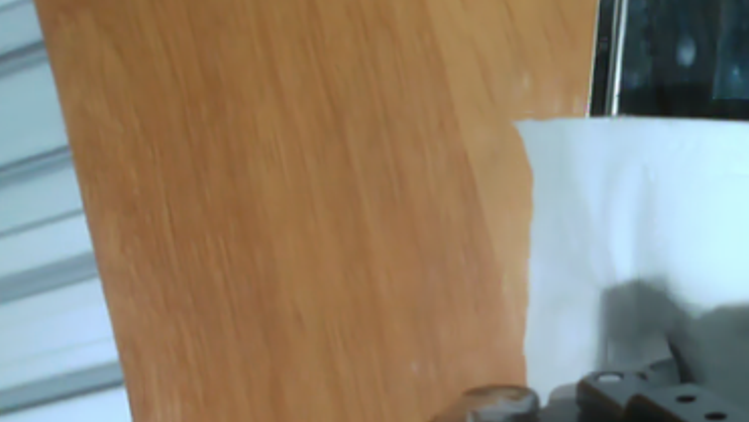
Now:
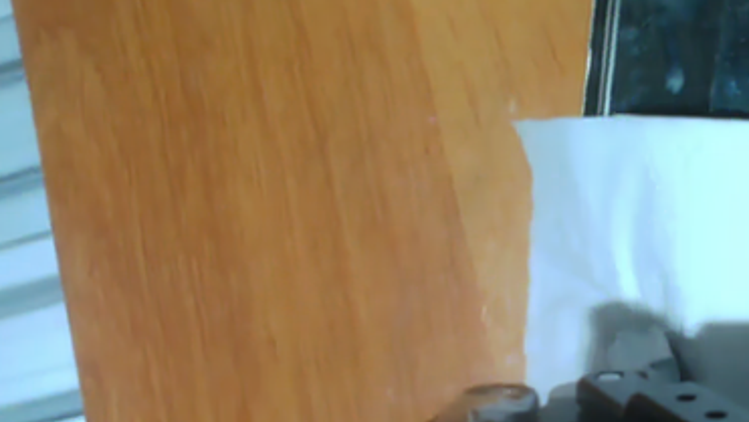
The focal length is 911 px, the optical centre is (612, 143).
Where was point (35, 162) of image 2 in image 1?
[62, 142]
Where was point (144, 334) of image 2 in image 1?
[177, 308]
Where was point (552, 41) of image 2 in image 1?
[562, 12]
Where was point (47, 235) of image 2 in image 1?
[79, 213]
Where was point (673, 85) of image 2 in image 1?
[684, 58]
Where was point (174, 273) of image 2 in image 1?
[202, 250]
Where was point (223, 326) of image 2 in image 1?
[251, 300]
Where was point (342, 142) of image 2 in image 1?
[357, 119]
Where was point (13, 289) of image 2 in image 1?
[50, 266]
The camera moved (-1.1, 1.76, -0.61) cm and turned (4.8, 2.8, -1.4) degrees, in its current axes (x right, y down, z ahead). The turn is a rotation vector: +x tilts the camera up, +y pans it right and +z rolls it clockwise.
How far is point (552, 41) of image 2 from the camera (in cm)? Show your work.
Same point in image 1: (562, 12)
Lens distortion: small
Corrected for the turn = (562, 12) rotated by (-4.8, -2.8, 1.4) degrees = (520, 87)
Disparity in y = 87 - 41 = 46 px
Pixels from centre = 87 - 143 = -56 px
Depth = (focal length * move down - pixels from centre * move ahead) / disparity = (911 * 1.76 - (-56) * (-0.61)) / 46 = (1603.36 - 34.16) / 46 = 1569.2 / 46 = 34.1 cm
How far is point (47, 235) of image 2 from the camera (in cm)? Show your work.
Same point in image 1: (79, 213)
Lens distortion: small
Corrected for the turn = (79, 213) rotated by (-4.8, -2.8, 1.4) degrees = (9, 280)
Disparity in y = 280 - 235 = 45 px
Pixels from centre = 280 - 143 = 137 px
Depth = (focal length * move down - pixels from centre * move ahead) / disparity = (911 * 1.76 - 137 * (-0.61)) / 45 = (1603.36 - (-83.57)) / 45 = 1686.93 / 45 = 37.5 cm
